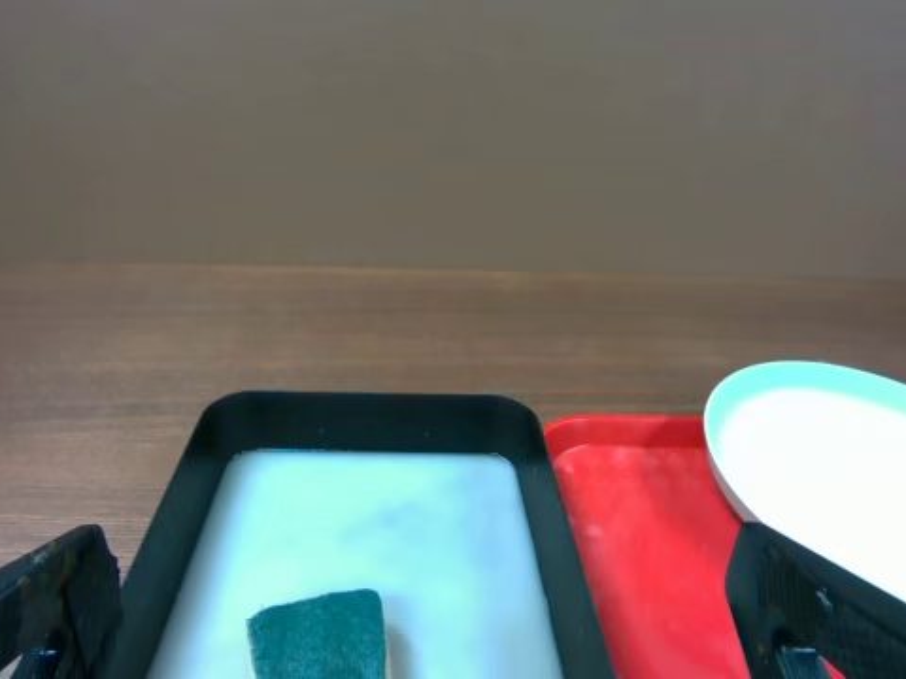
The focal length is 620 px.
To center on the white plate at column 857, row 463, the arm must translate right.
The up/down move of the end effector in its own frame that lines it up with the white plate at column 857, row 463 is 6 inches down.
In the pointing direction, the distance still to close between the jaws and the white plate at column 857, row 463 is 9 inches.
